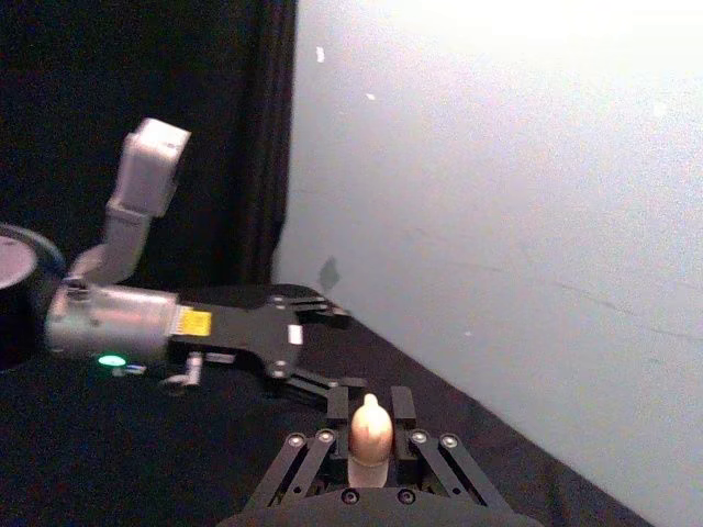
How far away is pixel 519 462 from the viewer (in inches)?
17.14

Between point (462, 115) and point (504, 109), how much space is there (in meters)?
0.061

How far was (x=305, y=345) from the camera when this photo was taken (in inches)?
24.75

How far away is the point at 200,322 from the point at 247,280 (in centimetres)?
63.6

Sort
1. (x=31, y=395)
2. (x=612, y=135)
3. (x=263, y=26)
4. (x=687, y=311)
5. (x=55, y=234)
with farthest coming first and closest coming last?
(x=263, y=26), (x=55, y=234), (x=31, y=395), (x=612, y=135), (x=687, y=311)

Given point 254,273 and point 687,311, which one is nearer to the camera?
point 687,311

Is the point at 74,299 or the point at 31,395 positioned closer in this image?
the point at 74,299

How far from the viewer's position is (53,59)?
720 millimetres

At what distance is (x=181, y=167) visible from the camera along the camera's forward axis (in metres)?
0.248

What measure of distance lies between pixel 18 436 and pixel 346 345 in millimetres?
394

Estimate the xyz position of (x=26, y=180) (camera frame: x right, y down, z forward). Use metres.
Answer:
(-0.562, -0.145, 0.746)

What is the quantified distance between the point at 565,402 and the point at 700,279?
0.178m

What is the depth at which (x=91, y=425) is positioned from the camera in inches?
16.00

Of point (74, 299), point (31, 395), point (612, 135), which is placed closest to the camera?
point (74, 299)

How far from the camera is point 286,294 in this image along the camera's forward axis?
2.651ft

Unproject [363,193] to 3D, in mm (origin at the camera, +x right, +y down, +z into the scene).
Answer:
(23, -117, 725)

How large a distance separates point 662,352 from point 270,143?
2.477 feet

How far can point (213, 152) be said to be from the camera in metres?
0.886

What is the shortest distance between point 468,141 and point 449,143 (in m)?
0.031

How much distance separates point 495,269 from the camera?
1.705 ft

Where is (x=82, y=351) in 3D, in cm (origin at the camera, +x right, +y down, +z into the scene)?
(-17.9, 5.9, 28.8)

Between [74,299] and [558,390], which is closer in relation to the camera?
[74,299]

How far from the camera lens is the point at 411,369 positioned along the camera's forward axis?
594 mm
